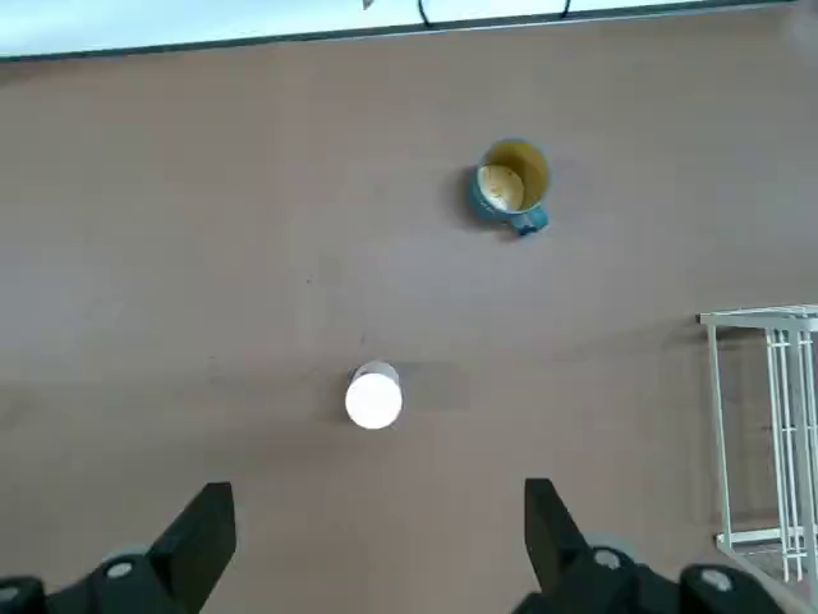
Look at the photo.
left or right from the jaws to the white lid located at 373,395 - Left.
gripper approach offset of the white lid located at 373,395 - 34.6 centimeters.
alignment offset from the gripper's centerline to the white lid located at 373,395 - Left by 3.1 centimeters, then down by 7.5 centimeters.
